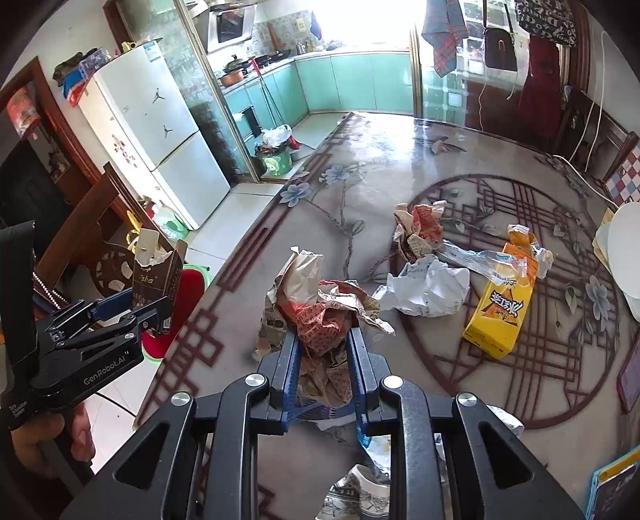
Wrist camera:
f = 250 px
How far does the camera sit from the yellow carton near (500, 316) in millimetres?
Around 206mm.
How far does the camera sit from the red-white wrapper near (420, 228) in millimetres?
Around 282mm.
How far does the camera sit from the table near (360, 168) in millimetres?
Around 447mm.
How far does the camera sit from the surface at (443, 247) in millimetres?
Around 264mm.
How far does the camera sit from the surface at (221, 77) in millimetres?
Around 1514mm.
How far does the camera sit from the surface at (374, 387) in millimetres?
Around 76mm.
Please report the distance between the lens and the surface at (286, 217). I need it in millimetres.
Around 410mm.
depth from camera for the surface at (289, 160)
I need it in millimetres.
Around 1822mm.
